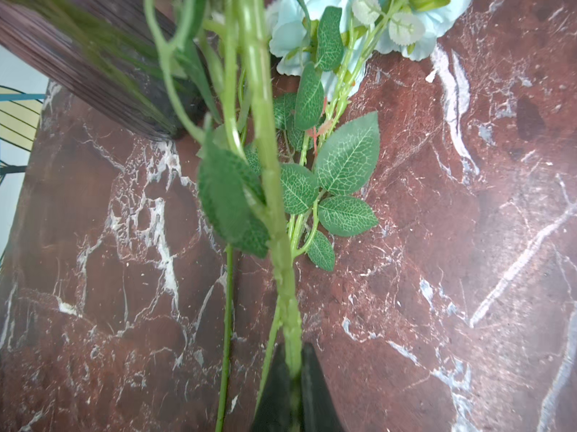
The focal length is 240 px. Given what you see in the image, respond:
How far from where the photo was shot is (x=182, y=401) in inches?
9.26

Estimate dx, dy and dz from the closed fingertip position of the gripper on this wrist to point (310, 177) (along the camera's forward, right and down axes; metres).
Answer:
(0.067, 0.012, -0.074)

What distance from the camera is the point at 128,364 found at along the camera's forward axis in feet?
0.86

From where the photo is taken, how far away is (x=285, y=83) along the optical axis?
228 mm

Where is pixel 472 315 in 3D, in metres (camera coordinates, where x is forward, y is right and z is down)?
(0.161, 0.125, 0.063)

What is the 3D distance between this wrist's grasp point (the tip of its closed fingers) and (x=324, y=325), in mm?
108

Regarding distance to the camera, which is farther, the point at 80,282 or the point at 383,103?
the point at 80,282

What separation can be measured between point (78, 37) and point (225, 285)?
0.657ft

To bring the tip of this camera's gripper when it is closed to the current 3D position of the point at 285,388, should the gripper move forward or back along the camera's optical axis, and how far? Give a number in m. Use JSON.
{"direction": "back", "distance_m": 0.024}

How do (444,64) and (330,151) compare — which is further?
(444,64)

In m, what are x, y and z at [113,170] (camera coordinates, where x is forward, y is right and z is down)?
(0.301, -0.212, -0.052)

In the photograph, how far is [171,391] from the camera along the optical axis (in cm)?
24.1

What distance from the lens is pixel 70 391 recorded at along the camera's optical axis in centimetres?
29.1

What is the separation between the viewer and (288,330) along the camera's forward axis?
0.08m

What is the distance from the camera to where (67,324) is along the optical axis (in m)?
0.30

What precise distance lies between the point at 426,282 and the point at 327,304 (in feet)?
0.24

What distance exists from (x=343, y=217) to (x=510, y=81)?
14.7cm

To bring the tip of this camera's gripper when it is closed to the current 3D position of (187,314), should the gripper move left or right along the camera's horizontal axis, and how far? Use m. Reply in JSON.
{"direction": "left", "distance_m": 0.102}

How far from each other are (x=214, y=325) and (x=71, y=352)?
0.682 feet

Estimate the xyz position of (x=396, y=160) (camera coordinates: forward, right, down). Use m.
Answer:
(0.188, 0.085, -0.041)

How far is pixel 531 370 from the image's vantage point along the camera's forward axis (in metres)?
0.15

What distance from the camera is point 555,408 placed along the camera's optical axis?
0.14 m

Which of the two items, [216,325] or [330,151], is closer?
[330,151]

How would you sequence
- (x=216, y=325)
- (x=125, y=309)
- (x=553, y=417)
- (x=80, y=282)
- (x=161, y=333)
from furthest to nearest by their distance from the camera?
(x=80, y=282)
(x=125, y=309)
(x=161, y=333)
(x=216, y=325)
(x=553, y=417)

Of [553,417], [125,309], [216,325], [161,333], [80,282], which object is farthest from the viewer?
[80,282]

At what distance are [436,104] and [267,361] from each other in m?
0.24

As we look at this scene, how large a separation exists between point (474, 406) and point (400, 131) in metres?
0.19
